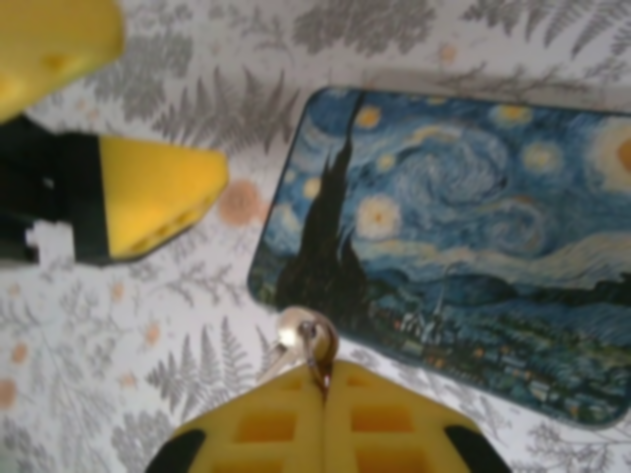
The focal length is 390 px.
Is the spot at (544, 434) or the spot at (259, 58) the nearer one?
The spot at (544, 434).
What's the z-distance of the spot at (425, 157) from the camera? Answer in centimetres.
About 18.7 centimeters.
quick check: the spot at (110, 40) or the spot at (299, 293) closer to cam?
The spot at (110, 40).
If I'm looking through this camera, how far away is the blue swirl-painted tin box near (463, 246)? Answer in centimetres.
About 17.2 centimeters.
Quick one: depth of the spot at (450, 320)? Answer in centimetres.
About 16.7 centimeters.
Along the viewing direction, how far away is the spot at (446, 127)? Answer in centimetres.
About 18.6 centimeters.
